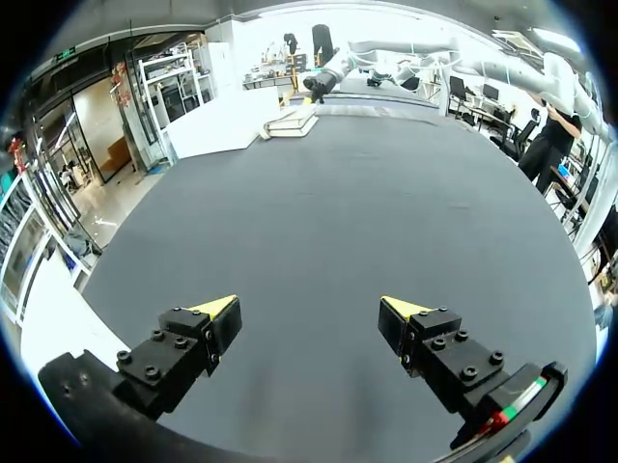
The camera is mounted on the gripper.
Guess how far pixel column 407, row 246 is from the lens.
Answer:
About 282mm.
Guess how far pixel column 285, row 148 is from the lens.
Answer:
About 557mm.
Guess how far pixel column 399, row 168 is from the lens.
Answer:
About 436mm.
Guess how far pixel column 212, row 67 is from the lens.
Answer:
About 3074mm.
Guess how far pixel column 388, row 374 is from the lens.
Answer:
About 167mm.
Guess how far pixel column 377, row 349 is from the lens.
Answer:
About 189mm.
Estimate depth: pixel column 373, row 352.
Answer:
About 188mm.
